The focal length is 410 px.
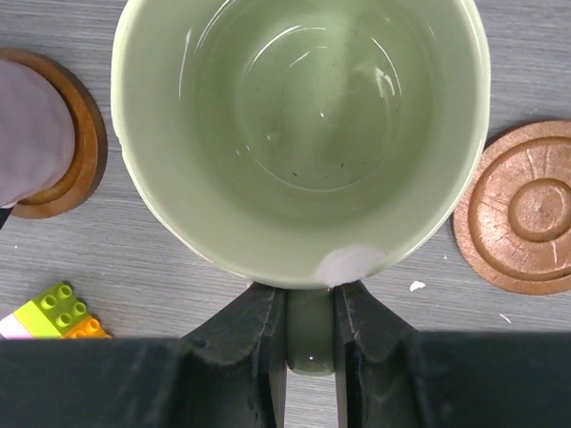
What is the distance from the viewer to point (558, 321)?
0.263m

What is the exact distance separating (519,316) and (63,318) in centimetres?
31.7

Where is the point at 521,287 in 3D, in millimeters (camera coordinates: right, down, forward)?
(152, 47, 251)

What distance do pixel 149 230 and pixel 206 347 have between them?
0.237 metres

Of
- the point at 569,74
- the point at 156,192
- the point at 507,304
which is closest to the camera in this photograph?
the point at 156,192

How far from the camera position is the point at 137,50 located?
10.0cm

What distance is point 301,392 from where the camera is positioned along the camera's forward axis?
31.1cm

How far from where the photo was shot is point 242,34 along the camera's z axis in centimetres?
14.4

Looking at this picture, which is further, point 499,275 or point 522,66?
point 499,275

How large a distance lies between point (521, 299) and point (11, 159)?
1.031 ft

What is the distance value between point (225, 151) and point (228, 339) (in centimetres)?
8.3

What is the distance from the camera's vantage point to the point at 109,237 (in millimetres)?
303

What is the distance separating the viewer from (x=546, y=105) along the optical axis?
0.757ft

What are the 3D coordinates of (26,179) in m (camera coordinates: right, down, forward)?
(-0.144, -0.019, 0.242)

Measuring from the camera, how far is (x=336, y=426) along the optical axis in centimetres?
31.3

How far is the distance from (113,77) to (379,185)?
8.1 cm

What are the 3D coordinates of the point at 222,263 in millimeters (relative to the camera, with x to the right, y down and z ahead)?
(-16, 13, 107)

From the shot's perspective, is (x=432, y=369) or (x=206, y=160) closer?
(x=432, y=369)

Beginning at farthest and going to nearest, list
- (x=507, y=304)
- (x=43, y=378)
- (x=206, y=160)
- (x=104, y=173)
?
(x=104, y=173)
(x=507, y=304)
(x=206, y=160)
(x=43, y=378)

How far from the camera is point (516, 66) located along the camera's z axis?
228mm

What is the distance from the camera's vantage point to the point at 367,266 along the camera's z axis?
0.107m

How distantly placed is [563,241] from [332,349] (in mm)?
207

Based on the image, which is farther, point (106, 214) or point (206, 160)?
point (106, 214)
